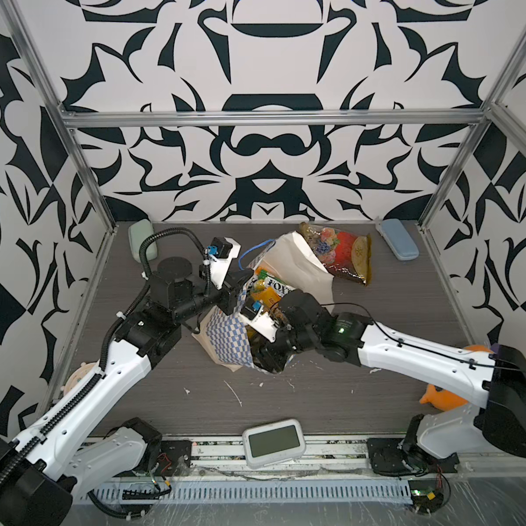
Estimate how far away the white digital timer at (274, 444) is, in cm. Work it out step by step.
Endpoints: (243, 450), (304, 437)
Physical size ≈ 13.6 cm
Size in pixels = √((304 - 243)² + (450 - 437)²) = 62 px
Focal length ≈ 330 px
Distance from the camera = focal length · physical size / size in pixels = 330 · 13.6 / 62 = 72.4 cm
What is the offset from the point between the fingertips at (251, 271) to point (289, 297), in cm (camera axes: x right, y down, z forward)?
7.0, 4.2, -9.4
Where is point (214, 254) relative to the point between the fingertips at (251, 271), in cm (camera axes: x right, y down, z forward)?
-6.6, -3.6, -11.4
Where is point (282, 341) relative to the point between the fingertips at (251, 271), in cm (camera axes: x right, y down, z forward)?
6.2, 13.4, -5.1
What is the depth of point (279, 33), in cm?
81.2
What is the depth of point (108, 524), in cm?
67.8
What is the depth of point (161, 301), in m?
0.536
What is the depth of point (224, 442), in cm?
78.4
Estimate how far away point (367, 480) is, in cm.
72.7
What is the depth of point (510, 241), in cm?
86.8
